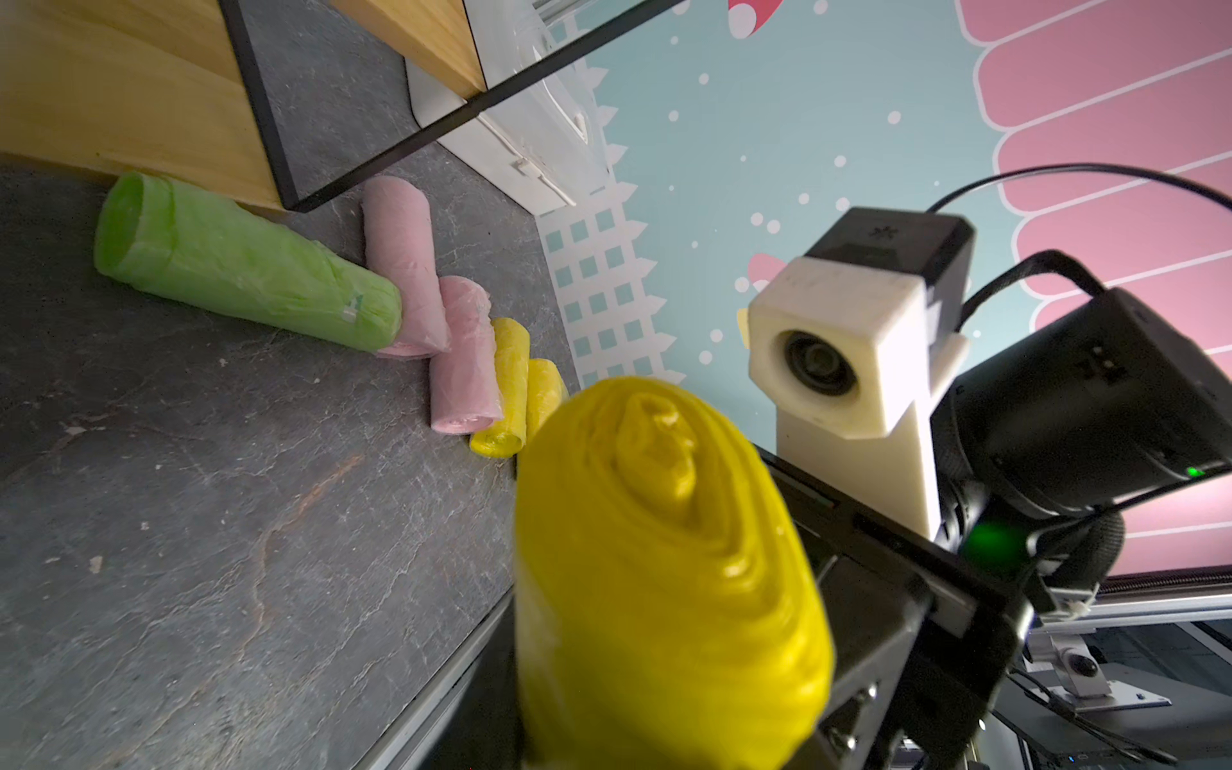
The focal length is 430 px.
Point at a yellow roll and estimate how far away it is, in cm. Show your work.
Location: (498, 442)
Opposite edges: (494, 458), (519, 323)
Span in pixels = √((519 − 494)² + (458 − 323)²) = 137 px
Physical span ≈ 13.3 cm
Distance = focal length × physical span ÷ span in pixels = 430 × 13.3 ÷ 137 = 41.7 cm
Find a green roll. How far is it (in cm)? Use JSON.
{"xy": [181, 244], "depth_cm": 20.1}
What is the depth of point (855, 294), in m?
0.096
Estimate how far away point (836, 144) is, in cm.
60.3
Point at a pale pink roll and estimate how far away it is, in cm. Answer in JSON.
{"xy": [468, 410], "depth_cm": 35.7}
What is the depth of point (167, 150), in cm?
23.2
